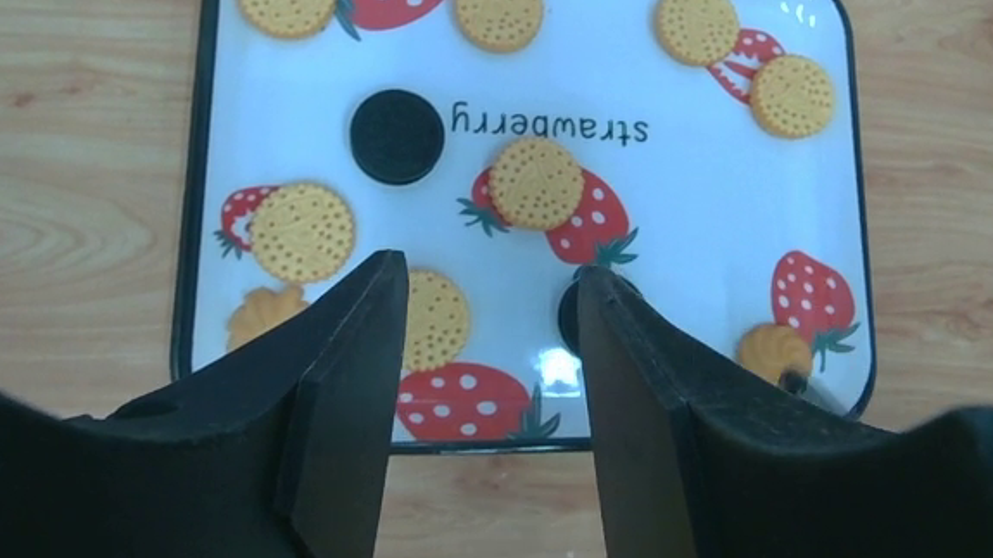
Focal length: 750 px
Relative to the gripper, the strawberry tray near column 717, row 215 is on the right.
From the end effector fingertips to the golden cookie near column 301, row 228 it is 225 millimetres.
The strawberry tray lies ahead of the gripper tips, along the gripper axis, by 168 millimetres.
